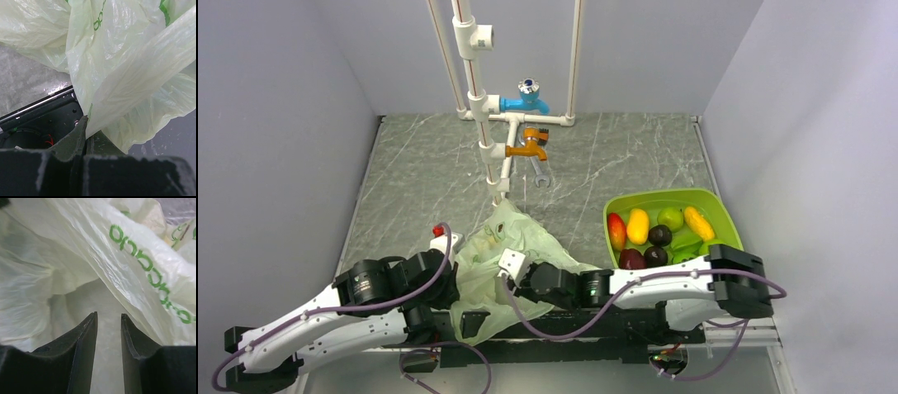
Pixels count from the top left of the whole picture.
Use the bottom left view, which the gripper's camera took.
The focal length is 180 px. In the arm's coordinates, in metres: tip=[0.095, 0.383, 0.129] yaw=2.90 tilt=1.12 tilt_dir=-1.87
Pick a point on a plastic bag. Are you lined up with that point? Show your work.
Plastic bag: at (61, 259)
Where the gripper would land if lowered vertically: (101, 327)
Gap right in the picture ~ -0.048 m
Gap up in the picture ~ 0.063 m
Picture right, in the arm's axes = (cos(yaw), sin(yaw)) = (cos(2.90), sin(2.90)) = (-0.971, 0.239)
Picture up, in the arm's axes = (-sin(yaw), cos(yaw)) = (-0.239, -0.971)
Move = gap right * picture right + gap up * picture up = -0.048 * (-0.971, 0.239) + 0.063 * (-0.239, -0.971) = (0.032, -0.073) m
Goal = tip + move = (0.095, 0.383) + (0.032, -0.073) = (0.127, 0.310) m
Distance to move = sqrt(0.032**2 + (-0.073)**2) = 0.080 m
Lined up (within 0.02 m)? 0.080 >= 0.02, so no
